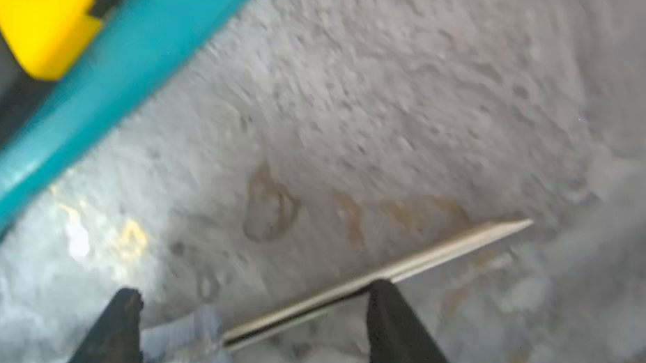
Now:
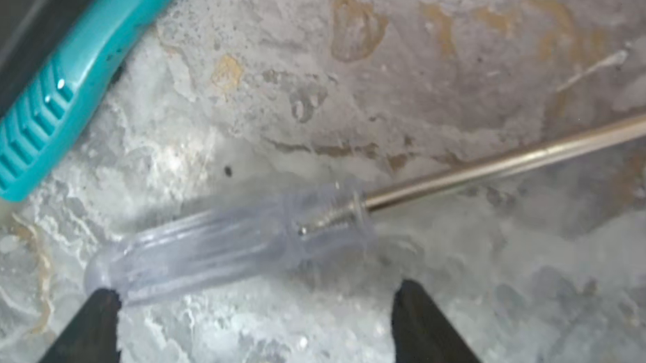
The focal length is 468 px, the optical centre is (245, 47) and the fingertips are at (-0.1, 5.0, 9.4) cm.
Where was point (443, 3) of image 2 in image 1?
[355, 192]
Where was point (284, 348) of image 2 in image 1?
out of view
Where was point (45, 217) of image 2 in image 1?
out of view
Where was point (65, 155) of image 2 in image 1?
out of view
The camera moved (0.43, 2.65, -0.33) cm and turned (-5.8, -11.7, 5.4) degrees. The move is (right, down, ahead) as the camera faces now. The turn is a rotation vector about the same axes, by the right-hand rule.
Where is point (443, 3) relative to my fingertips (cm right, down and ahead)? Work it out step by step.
Same point in image 1: (355, 192)
Lens distortion: small, but non-square pixels can throw off triangulation
Depth by eye ≈ 10.6 cm
Right of the camera = (x − centre x) × depth / focal length = (443 − 245) × 10.6 / 468 = 4.5 cm
Down from the camera = (y − centre y) × depth / focal length = (3 − 47) × 10.6 / 468 = -1.0 cm
Offset = (right, down, depth) − fingertips = (4.5, -1.0, 10.6) − (-0.1, 5.0, 9.4) = (4.6, -6.0, 1.2) cm
Between the fingers? no
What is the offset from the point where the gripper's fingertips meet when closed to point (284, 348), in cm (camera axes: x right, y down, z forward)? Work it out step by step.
Same point in image 1: out of view, so can't triangulate
Depth by eye ≈ 12.3 cm
Right of the camera ≈ 1.0 cm
Down from the camera ≈ 7.4 cm
Offset = (right, down, depth) − fingertips = (1.0, 7.4, 12.3) − (-0.1, 5.0, 9.4) = (1.1, 2.4, 2.9) cm
Between the fingers? no
